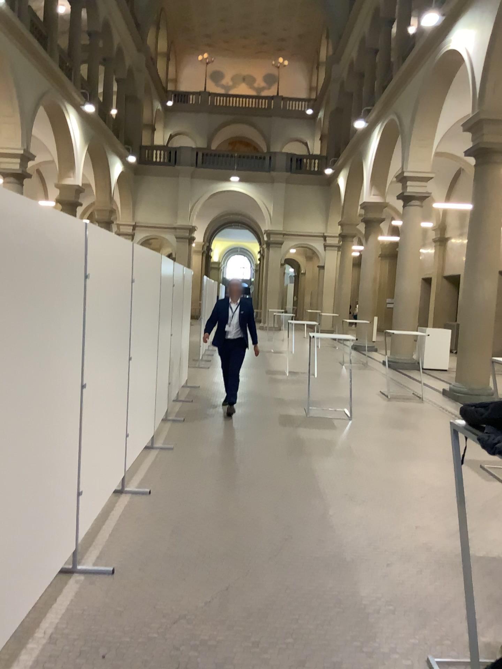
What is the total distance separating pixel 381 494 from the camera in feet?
14.8

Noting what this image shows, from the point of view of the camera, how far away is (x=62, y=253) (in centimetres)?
266

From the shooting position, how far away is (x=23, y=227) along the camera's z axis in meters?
2.23

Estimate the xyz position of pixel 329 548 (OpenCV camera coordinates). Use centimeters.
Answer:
(50, 140, 351)

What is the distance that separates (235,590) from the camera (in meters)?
2.98

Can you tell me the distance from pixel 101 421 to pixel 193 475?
1.47 metres

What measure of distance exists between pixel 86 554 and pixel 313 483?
2067mm

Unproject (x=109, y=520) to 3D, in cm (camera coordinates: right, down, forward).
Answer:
(-95, 131, 378)

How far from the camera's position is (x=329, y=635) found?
2.63 m

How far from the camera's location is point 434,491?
4652 mm

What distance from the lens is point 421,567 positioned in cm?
334

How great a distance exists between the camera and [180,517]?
390cm

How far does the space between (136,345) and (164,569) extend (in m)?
1.89

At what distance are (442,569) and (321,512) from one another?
1001 mm

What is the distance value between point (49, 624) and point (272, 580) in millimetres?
1171

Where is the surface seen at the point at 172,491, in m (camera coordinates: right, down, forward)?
(-0.61, 1.30, 4.39)

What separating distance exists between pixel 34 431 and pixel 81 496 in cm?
106

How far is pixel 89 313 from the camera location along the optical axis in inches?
124
